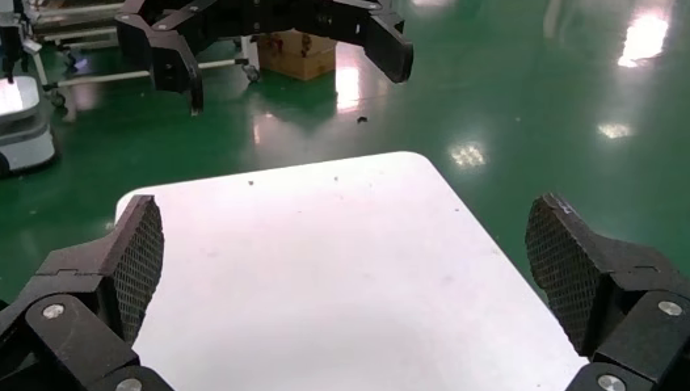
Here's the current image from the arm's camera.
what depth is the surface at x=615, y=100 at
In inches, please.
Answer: 93.1 inches
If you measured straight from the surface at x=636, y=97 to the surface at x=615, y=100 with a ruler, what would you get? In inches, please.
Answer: 3.6 inches
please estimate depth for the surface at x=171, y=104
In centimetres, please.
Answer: 240.1 centimetres
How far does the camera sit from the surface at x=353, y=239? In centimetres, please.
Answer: 83.0 centimetres
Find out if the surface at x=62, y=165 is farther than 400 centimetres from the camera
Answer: no
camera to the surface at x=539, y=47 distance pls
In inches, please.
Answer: 110.8 inches
